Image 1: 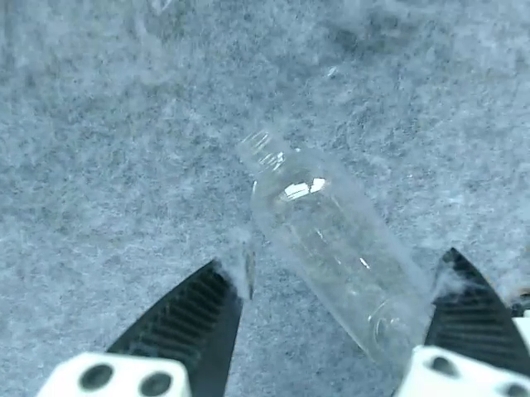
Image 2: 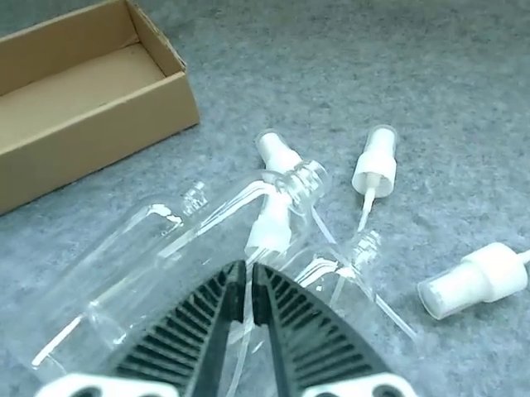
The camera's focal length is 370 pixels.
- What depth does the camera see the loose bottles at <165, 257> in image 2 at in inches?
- Estimated at 8.1 in.
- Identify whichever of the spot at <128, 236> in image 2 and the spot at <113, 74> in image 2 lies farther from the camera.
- The more distant is the spot at <113, 74> in image 2.
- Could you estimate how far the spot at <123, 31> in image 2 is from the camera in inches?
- Close to 13.4 in.
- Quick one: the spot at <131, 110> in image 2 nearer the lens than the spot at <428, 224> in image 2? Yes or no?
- No
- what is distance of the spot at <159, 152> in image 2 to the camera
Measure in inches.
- The spot at <159, 152> in image 2 sits about 10.3 in away.
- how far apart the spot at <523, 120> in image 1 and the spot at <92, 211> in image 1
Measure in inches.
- About 7.8 in, straight-line.
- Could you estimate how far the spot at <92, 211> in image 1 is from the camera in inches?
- Roughly 6.6 in from the viewpoint.
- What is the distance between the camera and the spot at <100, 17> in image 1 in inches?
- I'd say 5.9 in.
